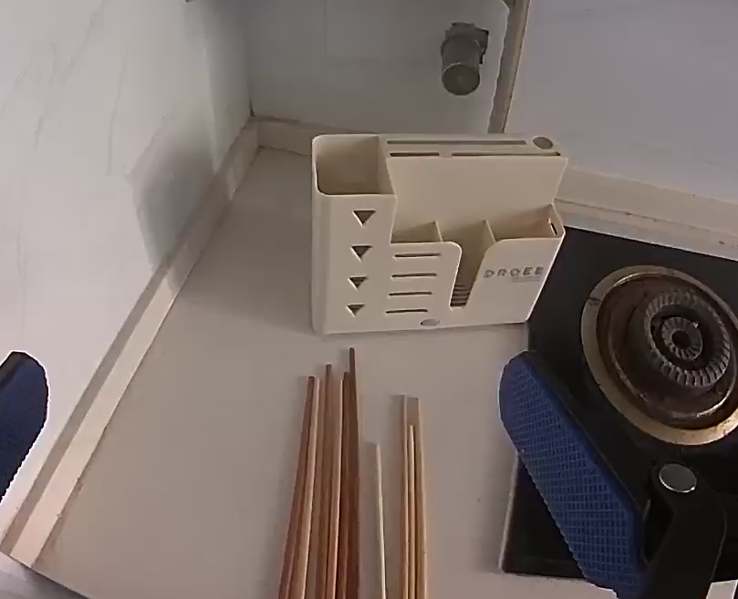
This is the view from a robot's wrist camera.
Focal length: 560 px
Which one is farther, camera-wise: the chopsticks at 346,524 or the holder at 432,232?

Looks like the holder.

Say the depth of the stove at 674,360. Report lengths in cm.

Around 48.5 centimeters.

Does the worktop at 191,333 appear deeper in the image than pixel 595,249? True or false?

False.

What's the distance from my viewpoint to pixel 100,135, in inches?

About 13.9 inches.

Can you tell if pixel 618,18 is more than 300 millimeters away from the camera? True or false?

True.

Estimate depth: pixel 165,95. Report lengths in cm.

I'd say 42.9 centimeters.

